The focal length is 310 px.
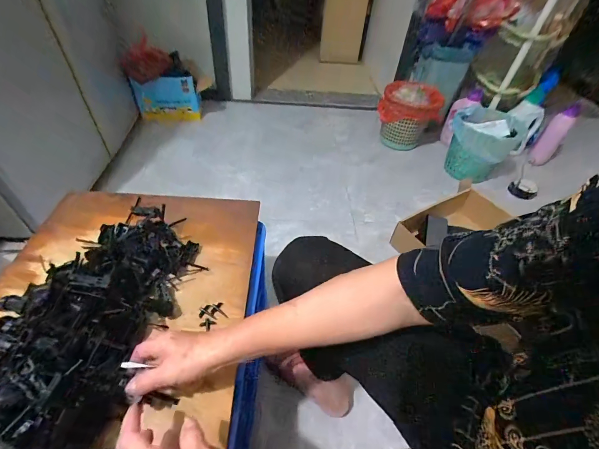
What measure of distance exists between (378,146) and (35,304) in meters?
1.31

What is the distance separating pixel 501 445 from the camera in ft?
0.84

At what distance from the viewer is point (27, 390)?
12.49 inches

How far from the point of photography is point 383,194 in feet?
4.83

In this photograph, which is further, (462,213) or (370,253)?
(370,253)

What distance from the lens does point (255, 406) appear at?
63.8cm

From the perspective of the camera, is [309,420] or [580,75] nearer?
[309,420]

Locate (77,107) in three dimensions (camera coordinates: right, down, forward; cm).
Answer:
(-74.1, -39.0, 102.2)

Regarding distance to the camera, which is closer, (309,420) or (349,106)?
(309,420)

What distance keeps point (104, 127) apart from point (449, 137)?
1.38m

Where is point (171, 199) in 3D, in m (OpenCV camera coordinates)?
(-0.259, -0.050, 0.620)

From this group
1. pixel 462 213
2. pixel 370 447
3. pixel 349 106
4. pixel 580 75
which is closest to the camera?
pixel 370 447

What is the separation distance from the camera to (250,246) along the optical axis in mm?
580

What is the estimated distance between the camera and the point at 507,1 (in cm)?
112.3

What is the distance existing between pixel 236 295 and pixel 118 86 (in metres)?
1.03

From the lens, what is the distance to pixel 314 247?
1.451 feet

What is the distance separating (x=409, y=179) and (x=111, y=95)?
1285 mm

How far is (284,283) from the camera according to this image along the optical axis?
0.45 meters

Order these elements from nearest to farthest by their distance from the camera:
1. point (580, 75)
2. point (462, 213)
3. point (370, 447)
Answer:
point (370, 447) < point (462, 213) < point (580, 75)

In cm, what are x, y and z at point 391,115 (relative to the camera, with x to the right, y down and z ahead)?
(38.3, -45.5, 127.6)

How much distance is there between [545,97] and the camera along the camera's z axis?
1.24 metres

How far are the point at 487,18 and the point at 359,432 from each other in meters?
1.40

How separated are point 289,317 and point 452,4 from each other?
117.4 centimetres
